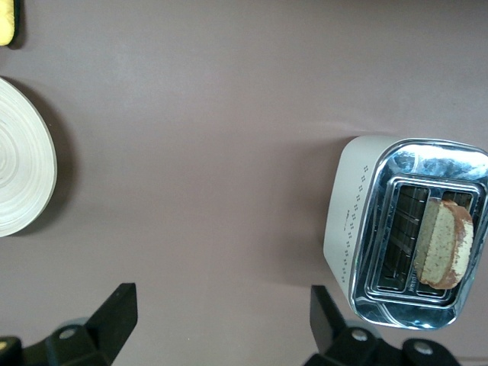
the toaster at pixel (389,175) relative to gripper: right by 18.4 centimetres / up by 4.8 centimetres / forward by 19.2 centimetres
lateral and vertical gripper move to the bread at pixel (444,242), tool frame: right by 23.9 centimetres / down by 2.6 centimetres
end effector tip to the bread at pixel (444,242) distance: 29.2 centimetres
